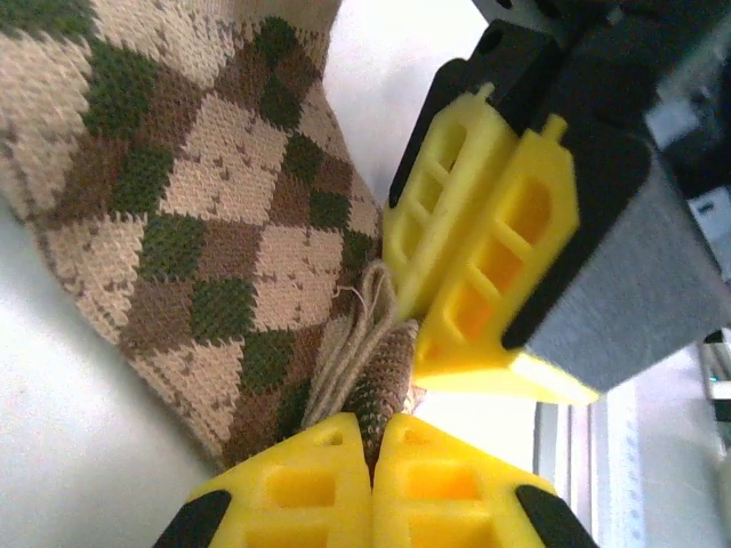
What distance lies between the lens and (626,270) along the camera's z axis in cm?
7.3

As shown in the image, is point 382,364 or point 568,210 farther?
point 382,364

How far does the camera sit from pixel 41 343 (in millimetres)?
72

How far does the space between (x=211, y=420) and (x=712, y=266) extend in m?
0.10

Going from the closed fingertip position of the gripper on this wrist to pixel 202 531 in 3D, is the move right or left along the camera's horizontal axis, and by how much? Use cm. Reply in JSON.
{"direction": "left", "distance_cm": 2.2}

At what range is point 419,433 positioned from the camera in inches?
3.21

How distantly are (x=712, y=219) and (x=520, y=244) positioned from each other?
0.120 feet

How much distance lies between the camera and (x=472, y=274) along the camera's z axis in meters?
0.09

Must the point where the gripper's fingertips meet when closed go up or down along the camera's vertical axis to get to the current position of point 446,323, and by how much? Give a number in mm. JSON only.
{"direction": "up", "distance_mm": 24}

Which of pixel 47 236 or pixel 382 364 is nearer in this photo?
pixel 47 236

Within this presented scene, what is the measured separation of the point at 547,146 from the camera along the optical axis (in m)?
0.08

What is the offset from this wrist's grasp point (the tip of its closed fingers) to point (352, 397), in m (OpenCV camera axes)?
(-0.004, -0.009, 0.000)

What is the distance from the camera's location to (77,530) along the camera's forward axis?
7.1cm

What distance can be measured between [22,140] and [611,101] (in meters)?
0.09

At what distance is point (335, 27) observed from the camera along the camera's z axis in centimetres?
14.4

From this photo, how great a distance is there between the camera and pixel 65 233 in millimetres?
71

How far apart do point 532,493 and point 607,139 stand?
0.05 metres

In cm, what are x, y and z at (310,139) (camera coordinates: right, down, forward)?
(-1.4, -3.3, 11.0)

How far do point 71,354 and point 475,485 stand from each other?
0.225 feet

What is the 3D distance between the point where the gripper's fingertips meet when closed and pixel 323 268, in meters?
0.04

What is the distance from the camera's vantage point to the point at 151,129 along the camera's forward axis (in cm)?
7.8

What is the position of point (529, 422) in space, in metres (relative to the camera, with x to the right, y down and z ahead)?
(0.071, 0.066, 0.196)

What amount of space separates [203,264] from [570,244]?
0.215 feet

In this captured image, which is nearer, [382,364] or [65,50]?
[65,50]

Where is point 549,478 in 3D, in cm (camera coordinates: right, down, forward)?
(8.5, 9.5, 20.7)
